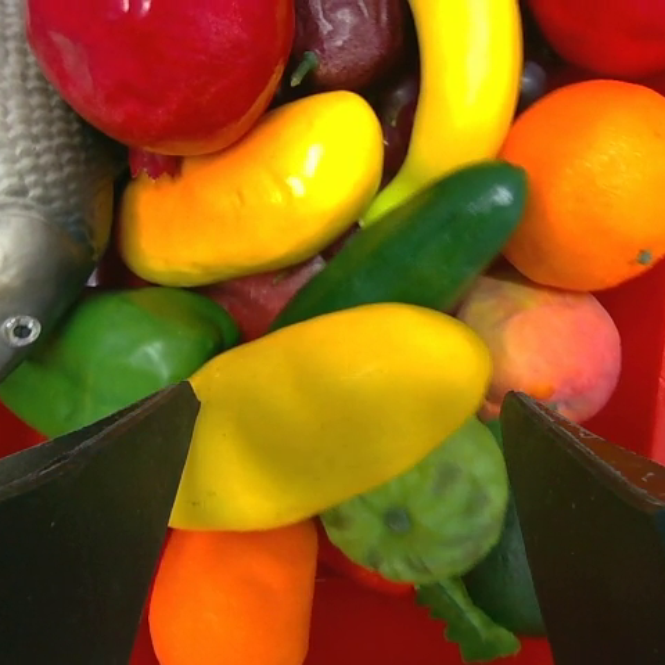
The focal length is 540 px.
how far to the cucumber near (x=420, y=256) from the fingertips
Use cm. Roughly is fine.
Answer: 6
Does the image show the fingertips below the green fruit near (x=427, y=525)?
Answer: no
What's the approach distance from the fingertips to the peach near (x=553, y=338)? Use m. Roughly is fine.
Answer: 0.05
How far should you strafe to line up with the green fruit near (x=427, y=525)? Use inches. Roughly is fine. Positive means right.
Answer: 1
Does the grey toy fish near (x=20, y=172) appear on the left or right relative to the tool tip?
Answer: left
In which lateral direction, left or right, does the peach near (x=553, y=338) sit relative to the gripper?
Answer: right
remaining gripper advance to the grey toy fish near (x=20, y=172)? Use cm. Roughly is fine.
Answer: 6
